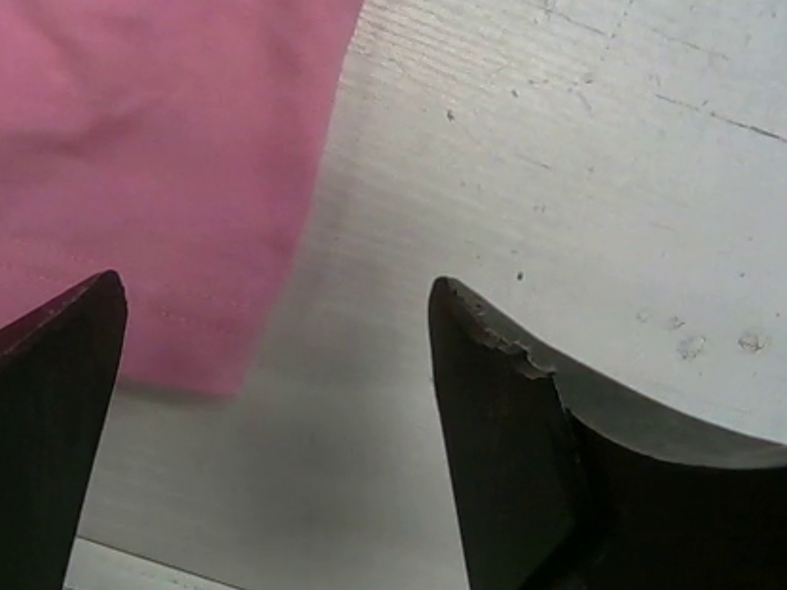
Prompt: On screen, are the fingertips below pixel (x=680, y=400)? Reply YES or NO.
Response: NO.

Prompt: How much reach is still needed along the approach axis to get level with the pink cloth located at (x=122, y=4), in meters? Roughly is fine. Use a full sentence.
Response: In the pointing direction, the distance still to close between the jaws and the pink cloth located at (x=122, y=4) is 0.07 m.

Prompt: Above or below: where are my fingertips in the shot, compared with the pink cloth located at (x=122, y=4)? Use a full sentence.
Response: The fingertips appear below the pink cloth located at (x=122, y=4) in the shot.

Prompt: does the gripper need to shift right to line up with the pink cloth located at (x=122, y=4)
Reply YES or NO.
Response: NO

